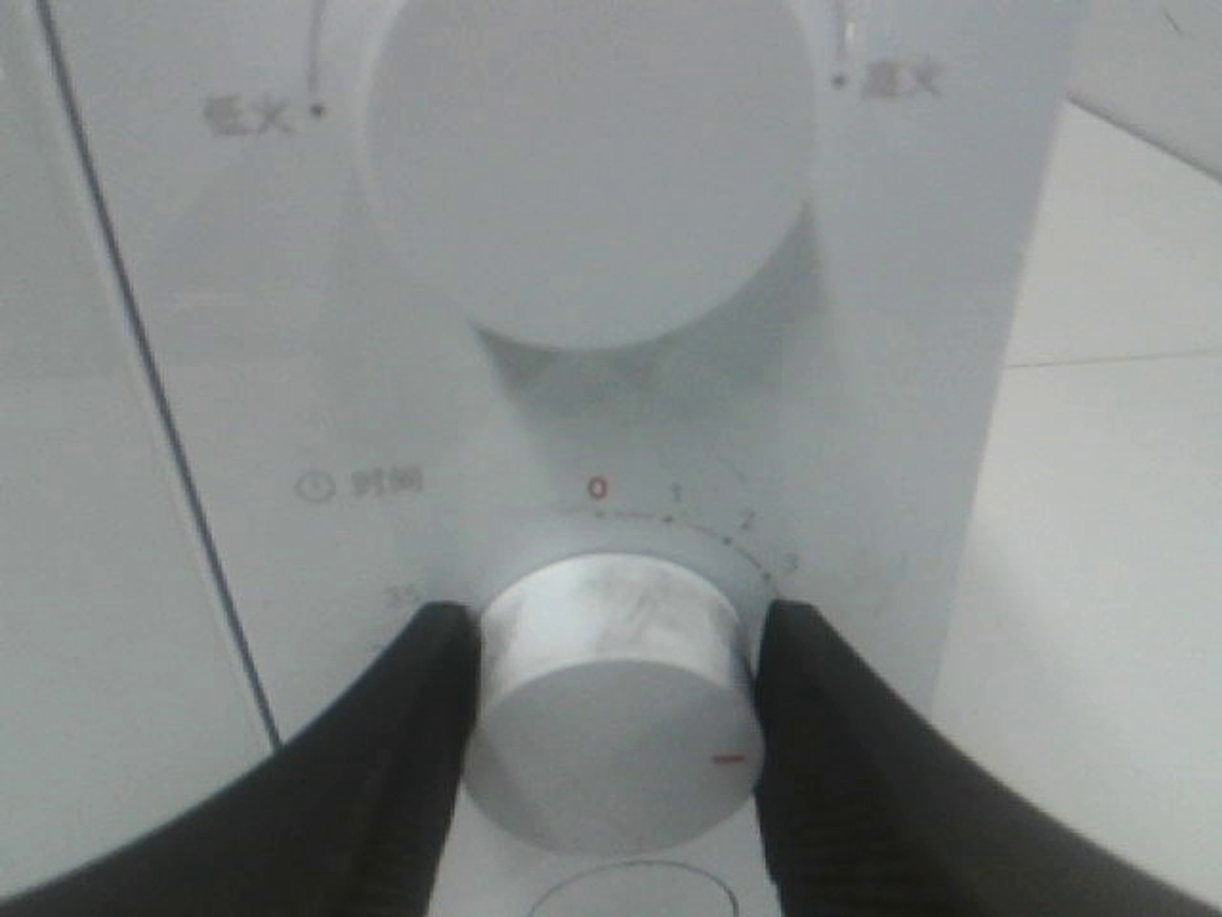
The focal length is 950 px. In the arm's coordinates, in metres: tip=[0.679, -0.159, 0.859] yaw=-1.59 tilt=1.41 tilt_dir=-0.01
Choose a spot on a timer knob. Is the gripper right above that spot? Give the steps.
Timer knob: pixel (606, 736)
Spot straight below the gripper: (613, 672)
Gap right in the image ≈ -0.001 m
Gap up in the image ≈ -0.014 m
Image right, in the arm's axes = (cos(yaw), sin(yaw)) = (cos(-1.59), sin(-1.59)) = (-0.019, -1.000)
Image up, in the arm's axes = (-sin(yaw), cos(yaw)) = (1.000, -0.019)
Move = gap right * image right + gap up * image up = -0.001 * (-0.019, -1.000) + (-0.014) * (1.000, -0.019) = (-0.014, 0.001) m
New position = tip + move = (0.679, -0.159) + (-0.014, 0.001) = (0.665, -0.158) m
Distance to move = sqrt((-0.014)^2 + 0.001^2) = 0.014 m
Lined up (within 0.02 m)? 0.014 < 0.02, so yes
